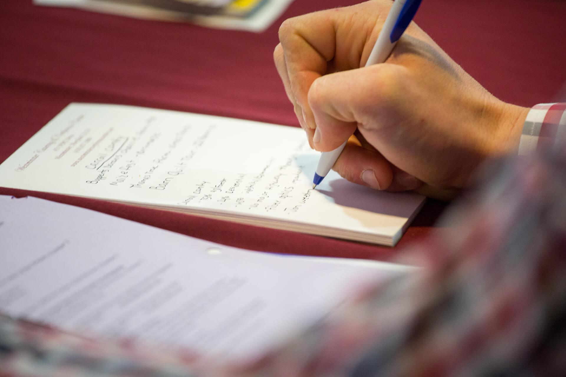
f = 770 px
### Set the gripper width for the white pen barrel @ (328, 160): how wide is it? In centimetres, please. A rough figure will do.
1

### Guess how far the white pen barrel @ (328, 160) is from the lens. In centimetres, please. A rough figure will do.
48

